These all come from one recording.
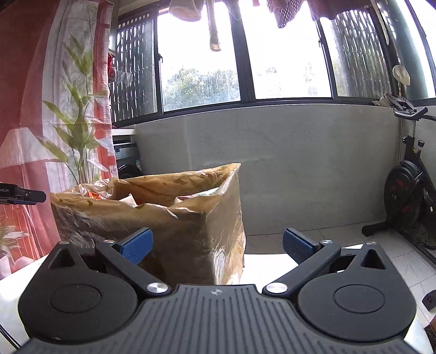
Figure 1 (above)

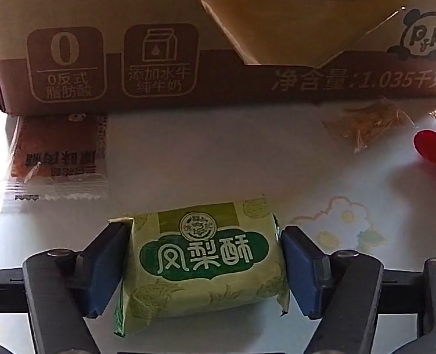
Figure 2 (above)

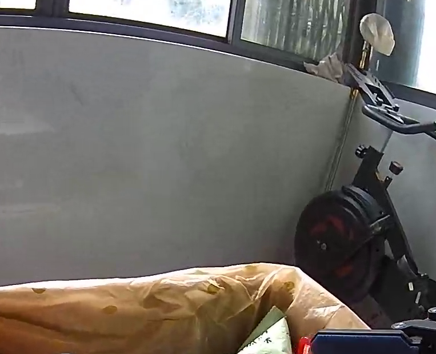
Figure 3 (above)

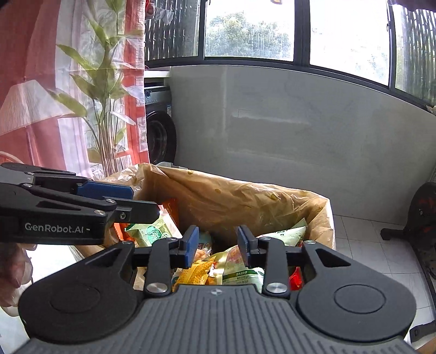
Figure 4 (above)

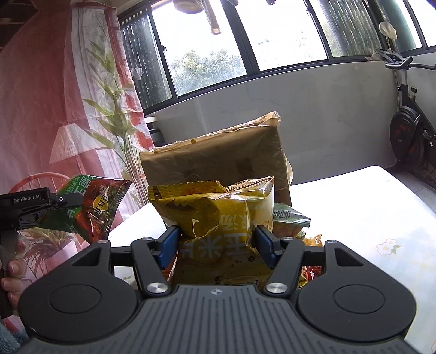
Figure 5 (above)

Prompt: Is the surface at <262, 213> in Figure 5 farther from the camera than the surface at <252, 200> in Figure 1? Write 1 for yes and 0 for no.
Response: 0

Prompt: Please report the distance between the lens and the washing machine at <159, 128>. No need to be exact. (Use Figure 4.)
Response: 1.2 meters

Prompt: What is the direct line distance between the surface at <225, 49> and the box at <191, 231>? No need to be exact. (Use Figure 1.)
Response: 1.7 meters

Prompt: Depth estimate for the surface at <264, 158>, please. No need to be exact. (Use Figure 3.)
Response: 1.8 meters

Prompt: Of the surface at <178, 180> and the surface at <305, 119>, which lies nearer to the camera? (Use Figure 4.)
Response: the surface at <178, 180>

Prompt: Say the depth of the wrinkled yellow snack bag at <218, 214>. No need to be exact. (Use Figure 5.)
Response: 0.1 meters

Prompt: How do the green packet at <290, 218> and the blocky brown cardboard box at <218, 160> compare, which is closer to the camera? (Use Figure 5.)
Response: the green packet

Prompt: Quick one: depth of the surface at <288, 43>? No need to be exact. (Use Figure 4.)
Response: 1.1 meters

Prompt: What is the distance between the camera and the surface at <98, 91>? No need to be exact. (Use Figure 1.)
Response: 0.7 meters

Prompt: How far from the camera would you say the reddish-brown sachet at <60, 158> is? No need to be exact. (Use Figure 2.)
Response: 0.2 meters

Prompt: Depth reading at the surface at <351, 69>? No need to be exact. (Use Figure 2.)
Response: 0.2 meters

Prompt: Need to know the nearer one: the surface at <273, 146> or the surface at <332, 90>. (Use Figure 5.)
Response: the surface at <273, 146>

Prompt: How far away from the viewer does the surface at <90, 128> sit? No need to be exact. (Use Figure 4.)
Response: 0.5 meters

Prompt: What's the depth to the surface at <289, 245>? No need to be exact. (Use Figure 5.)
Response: 0.1 meters

